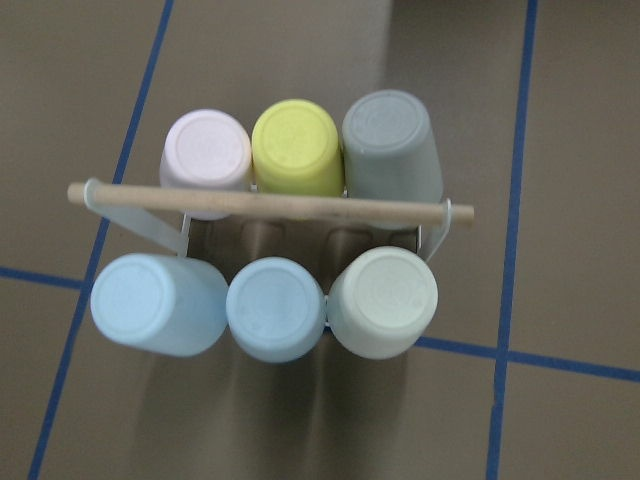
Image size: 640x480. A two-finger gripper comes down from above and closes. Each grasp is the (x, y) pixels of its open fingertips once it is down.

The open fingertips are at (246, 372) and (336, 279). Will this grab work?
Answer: No

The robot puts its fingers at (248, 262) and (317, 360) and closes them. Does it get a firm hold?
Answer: Yes

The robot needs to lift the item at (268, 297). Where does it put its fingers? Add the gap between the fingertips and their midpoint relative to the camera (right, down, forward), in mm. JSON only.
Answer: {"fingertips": [[250, 374], [308, 255]], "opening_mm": 87, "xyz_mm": [-27, 50, 309]}

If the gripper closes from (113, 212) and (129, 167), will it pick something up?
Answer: No

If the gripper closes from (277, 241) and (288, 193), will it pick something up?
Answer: Yes

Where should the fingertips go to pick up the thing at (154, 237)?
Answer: [[264, 242], [276, 190]]

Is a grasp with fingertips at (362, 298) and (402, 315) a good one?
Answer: No

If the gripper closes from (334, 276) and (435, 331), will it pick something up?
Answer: Yes

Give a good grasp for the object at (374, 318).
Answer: [[328, 277], [438, 336]]

